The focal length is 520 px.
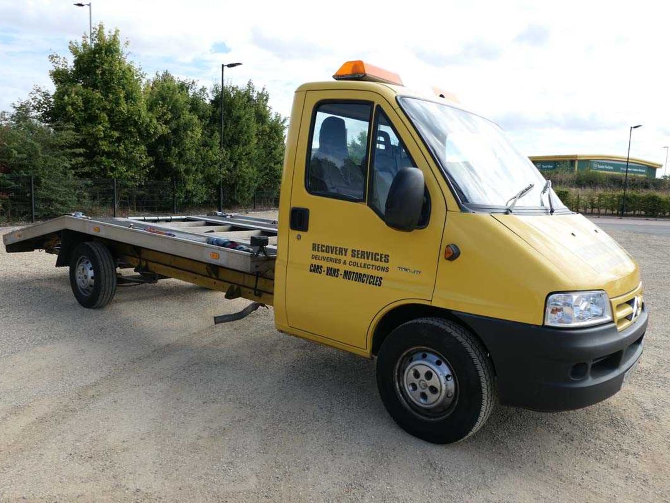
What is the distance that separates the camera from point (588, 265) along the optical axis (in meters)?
3.33

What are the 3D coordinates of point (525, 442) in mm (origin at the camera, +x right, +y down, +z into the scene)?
(1373, 1371, 3759)

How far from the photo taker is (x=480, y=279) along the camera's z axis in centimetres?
329

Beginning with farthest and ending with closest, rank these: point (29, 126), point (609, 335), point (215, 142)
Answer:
point (215, 142), point (29, 126), point (609, 335)

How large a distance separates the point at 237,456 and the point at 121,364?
211 centimetres

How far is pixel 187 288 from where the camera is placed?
8.22 m

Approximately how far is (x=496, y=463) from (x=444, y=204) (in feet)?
5.73

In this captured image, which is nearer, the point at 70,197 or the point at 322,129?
the point at 322,129

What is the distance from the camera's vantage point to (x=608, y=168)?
67832 mm

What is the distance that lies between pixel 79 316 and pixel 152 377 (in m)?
2.31

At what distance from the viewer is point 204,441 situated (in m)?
3.61

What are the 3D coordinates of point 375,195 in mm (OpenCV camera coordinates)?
(287, -393, 3705)

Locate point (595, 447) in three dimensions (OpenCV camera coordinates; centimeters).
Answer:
(186, 139, 372)

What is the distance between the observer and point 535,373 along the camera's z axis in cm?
318

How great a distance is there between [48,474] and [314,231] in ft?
7.68

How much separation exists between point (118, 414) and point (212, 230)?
3415 millimetres

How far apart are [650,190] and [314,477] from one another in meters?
54.9

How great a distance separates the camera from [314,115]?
4083 millimetres

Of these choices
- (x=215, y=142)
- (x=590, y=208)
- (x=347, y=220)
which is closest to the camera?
(x=347, y=220)

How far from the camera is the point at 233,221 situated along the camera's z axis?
7.81 m

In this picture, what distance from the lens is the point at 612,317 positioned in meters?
3.32

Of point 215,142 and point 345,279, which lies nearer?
point 345,279

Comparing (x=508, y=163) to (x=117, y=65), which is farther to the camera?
(x=117, y=65)
